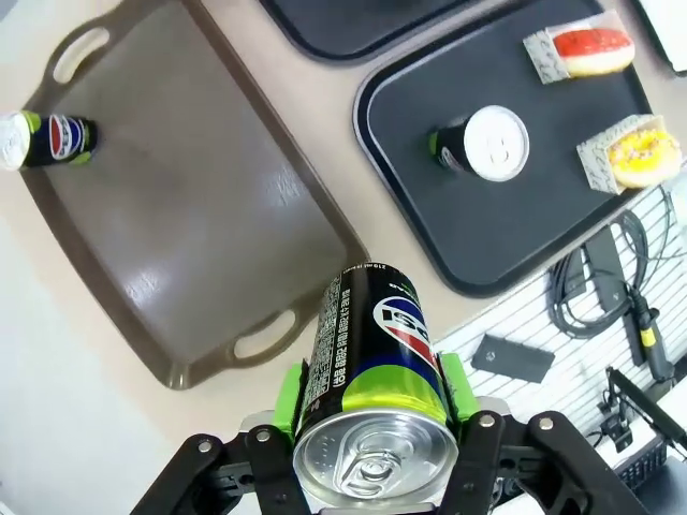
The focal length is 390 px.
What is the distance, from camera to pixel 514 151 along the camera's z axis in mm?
260

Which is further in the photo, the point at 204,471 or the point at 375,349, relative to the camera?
the point at 375,349

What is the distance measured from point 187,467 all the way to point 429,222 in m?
0.342

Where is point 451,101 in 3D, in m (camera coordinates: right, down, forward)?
(0.107, -0.161, 0.355)

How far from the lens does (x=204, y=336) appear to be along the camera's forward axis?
1.385 feet

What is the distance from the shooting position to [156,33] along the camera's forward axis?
322mm

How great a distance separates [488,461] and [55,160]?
1.309 feet

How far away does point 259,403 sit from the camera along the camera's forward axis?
0.454 metres

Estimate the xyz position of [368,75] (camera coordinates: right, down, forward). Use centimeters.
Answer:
(2.4, -18.1, 34.6)

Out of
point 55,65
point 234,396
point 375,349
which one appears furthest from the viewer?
point 234,396

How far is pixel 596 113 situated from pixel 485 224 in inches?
7.67

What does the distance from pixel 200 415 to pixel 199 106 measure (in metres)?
0.376

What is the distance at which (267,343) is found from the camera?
417 millimetres

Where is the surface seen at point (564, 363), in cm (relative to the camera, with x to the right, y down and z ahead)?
(41.1, 18.7, 62.9)

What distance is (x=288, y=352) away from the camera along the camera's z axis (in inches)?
16.92

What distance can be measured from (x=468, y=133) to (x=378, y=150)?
0.126 m

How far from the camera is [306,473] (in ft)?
0.351

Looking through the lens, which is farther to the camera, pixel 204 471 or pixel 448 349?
pixel 448 349

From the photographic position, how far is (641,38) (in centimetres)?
32.6

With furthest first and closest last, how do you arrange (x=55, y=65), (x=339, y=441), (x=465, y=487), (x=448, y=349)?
1. (x=448, y=349)
2. (x=55, y=65)
3. (x=339, y=441)
4. (x=465, y=487)

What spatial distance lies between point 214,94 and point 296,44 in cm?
9.5

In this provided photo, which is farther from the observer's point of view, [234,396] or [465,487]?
[234,396]

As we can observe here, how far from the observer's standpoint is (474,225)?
1.289 ft
